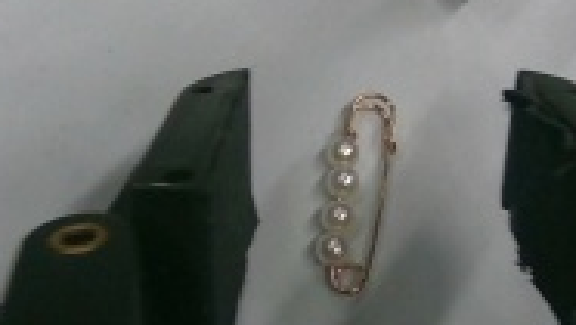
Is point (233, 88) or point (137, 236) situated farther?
point (233, 88)

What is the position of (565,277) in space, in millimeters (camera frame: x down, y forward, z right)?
(14, 82, 34)

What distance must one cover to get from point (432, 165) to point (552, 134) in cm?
4.3

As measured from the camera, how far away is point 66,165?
121mm

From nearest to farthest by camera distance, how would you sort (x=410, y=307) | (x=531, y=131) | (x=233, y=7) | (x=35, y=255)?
(x=35, y=255) < (x=531, y=131) < (x=410, y=307) < (x=233, y=7)

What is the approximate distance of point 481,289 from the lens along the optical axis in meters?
0.118

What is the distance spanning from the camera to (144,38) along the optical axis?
133 millimetres

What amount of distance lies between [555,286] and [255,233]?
51 mm

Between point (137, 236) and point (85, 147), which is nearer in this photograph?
point (137, 236)

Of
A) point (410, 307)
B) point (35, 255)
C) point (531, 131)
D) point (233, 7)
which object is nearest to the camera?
point (35, 255)

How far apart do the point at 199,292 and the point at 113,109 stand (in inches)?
2.38

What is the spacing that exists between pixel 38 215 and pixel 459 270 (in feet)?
0.239

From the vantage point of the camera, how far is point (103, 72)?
0.129m

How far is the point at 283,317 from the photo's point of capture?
11.3cm

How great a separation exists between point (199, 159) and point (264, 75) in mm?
57

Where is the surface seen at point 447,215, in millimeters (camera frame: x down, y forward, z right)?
(9, 123, 29)

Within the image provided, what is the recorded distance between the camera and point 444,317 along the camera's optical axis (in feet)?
0.378

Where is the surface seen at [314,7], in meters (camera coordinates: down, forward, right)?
(-0.033, 0.139, 0.006)

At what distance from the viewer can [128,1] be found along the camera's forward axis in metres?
0.136

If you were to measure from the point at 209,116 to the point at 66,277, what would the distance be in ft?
0.098

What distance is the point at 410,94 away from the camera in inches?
5.20

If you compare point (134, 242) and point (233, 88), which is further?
point (233, 88)

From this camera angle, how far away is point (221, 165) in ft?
0.263
